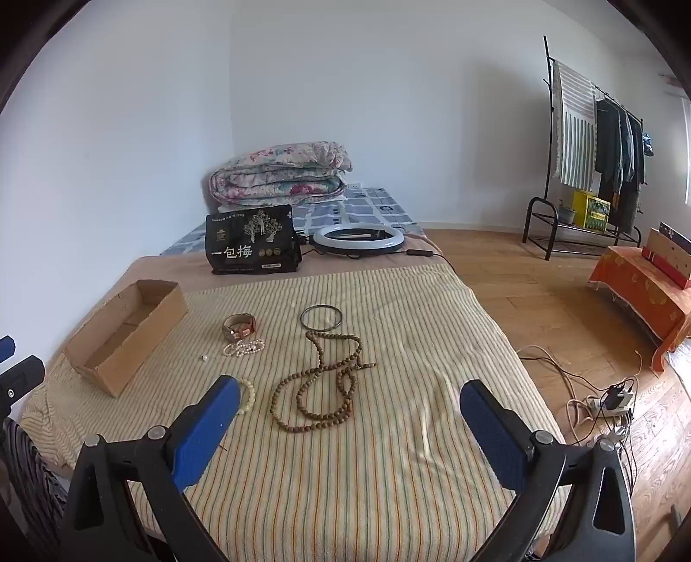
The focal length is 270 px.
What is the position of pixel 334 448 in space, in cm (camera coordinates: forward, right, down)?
(25.0, -1.4, 15.4)

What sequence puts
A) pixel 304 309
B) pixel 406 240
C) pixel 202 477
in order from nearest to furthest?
pixel 202 477
pixel 304 309
pixel 406 240

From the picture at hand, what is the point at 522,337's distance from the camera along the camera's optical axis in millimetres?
839

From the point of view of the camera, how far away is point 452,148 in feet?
4.990

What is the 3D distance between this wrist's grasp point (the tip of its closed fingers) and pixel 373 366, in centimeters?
22.7

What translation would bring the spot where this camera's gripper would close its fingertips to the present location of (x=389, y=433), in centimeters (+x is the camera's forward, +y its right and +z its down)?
(13.3, 4.4, 10.7)

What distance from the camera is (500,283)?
1175 mm

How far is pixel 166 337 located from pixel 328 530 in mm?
418

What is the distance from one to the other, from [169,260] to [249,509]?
2.583 ft

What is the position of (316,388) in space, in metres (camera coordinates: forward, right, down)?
(0.322, -0.040, 0.110)

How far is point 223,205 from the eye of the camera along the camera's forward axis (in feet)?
4.059

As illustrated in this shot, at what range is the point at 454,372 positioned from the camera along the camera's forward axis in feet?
1.070

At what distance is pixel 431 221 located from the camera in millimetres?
1823

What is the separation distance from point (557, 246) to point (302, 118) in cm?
208.5

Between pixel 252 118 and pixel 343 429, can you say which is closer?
pixel 343 429

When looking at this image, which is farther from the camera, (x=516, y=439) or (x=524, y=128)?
(x=524, y=128)

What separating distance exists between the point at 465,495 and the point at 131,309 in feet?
2.238

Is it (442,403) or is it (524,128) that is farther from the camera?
(524,128)

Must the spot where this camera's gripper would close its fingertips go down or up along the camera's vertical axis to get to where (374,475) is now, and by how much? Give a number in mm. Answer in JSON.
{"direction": "down", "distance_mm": 136}

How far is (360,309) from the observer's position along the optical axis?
18.08 inches

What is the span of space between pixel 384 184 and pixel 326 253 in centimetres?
123.8

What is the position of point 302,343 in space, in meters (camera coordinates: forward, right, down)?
(0.392, -0.068, 0.063)

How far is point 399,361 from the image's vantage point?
35.4 cm

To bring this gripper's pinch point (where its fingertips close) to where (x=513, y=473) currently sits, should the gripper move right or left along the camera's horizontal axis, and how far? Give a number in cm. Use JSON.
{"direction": "right", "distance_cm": 4.8}

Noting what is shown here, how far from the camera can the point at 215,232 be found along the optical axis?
0.580 m

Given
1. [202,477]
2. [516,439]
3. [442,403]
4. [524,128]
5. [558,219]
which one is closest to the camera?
[516,439]

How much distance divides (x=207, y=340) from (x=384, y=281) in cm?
35.3
